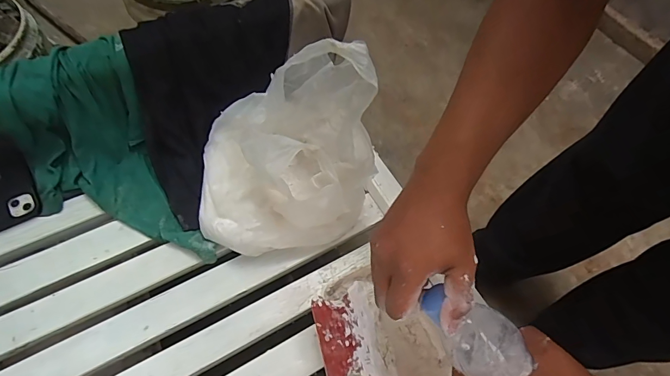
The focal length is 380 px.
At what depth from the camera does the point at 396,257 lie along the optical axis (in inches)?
12.34

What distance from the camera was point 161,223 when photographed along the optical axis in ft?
1.752

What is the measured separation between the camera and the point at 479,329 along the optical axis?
13.02 inches

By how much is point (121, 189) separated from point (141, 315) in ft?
0.618

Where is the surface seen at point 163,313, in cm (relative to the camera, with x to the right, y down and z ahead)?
(-22.1, 16.1, 49.1)

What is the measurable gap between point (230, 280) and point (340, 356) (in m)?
0.183

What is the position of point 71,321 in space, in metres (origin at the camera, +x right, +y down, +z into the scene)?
(-0.332, 0.168, 0.481)

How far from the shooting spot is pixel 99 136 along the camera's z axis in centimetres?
56.6

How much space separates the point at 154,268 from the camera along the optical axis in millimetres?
521

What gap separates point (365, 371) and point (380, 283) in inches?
6.42

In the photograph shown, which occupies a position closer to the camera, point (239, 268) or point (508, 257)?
point (239, 268)

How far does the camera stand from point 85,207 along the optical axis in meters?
0.556

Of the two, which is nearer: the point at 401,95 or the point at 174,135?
the point at 174,135

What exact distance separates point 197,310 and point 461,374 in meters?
0.330

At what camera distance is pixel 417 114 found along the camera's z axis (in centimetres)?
119.0

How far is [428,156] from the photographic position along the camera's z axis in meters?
0.339

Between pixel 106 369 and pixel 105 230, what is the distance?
184mm

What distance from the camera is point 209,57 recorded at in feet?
1.827

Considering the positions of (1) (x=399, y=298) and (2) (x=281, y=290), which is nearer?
(1) (x=399, y=298)

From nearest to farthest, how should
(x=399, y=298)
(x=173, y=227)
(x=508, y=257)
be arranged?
1. (x=399, y=298)
2. (x=173, y=227)
3. (x=508, y=257)

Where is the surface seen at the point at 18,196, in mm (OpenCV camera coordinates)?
(-447, 12, 538)

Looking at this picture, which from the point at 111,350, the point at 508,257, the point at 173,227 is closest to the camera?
the point at 111,350

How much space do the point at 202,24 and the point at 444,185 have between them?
0.422 meters
